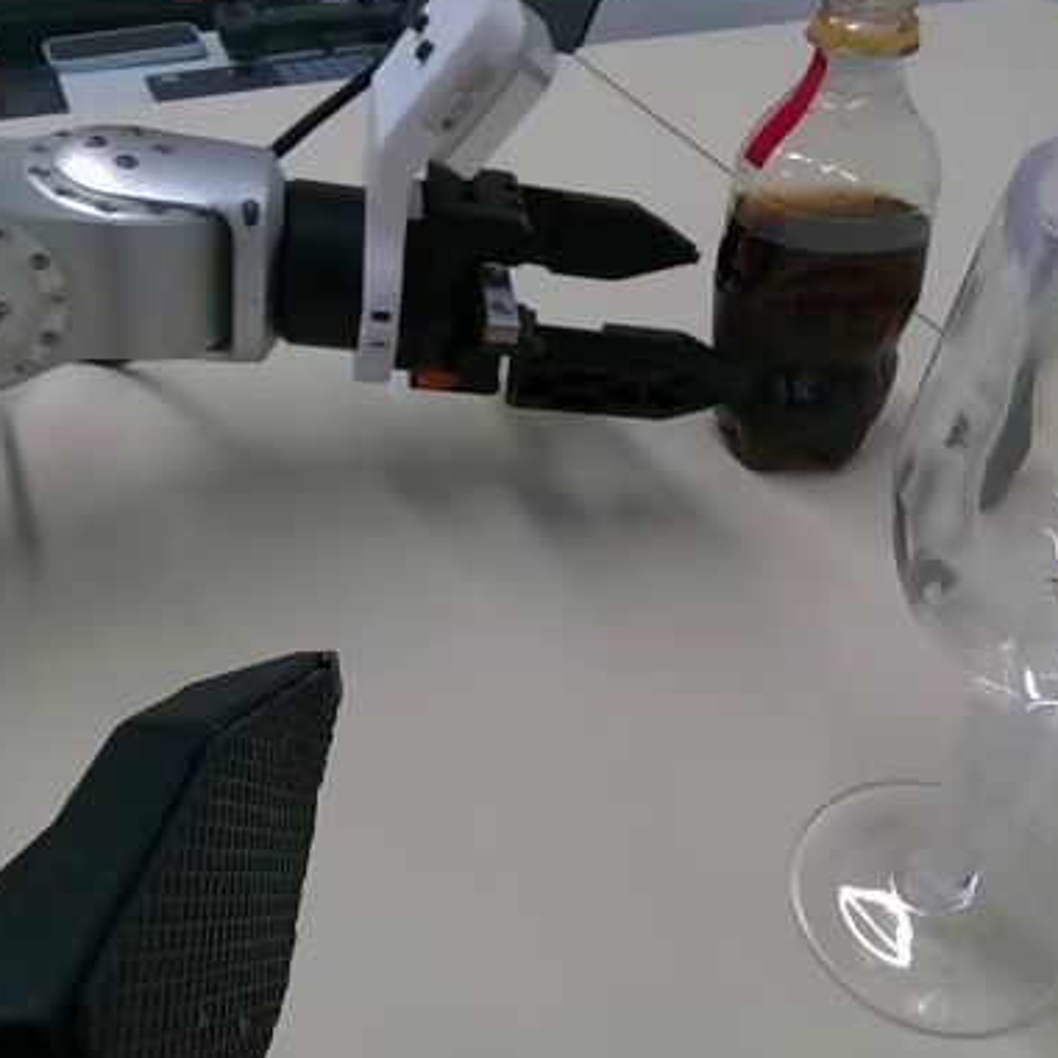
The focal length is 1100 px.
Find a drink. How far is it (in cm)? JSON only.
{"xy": [819, 268], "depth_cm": 33.4}
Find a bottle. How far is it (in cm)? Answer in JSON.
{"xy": [839, 171], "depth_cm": 32.0}
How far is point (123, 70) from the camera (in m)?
1.074
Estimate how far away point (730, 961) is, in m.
0.258
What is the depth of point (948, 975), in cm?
25.8
